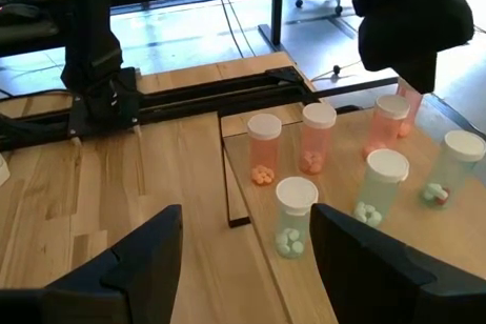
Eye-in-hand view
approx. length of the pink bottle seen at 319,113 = 64 millimetres
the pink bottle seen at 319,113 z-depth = 273 millimetres
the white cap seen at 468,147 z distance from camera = 240 millimetres
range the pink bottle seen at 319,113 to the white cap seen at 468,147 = 107 millimetres
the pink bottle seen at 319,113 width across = 23 millimetres
